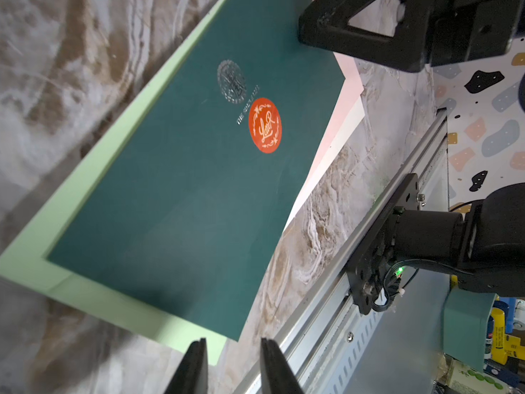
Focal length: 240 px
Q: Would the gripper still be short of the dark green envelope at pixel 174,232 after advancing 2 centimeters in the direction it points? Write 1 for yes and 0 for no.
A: 1
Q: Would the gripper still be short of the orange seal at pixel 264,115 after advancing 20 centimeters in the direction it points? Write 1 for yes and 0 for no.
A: 0
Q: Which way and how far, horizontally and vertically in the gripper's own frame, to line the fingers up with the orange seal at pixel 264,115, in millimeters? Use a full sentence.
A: The sideways and vertical offset from the gripper's axis to the orange seal at pixel 264,115 is 18 millimeters to the right and 74 millimeters up.
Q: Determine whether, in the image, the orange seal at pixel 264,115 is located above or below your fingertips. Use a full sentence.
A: The orange seal at pixel 264,115 appears above the fingertips in the image.
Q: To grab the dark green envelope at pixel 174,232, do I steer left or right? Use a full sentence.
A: Aligning the TCP with the dark green envelope at pixel 174,232 requires a shift to the left.
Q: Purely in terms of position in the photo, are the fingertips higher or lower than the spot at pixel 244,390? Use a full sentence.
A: In the photo, the fingertips appear higher than the spot at pixel 244,390.
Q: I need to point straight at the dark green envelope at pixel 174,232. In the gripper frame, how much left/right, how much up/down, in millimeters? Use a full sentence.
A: To line the gripper up with the dark green envelope at pixel 174,232 in its own frame, it should move 29 millimeters to the left and 30 millimeters up.
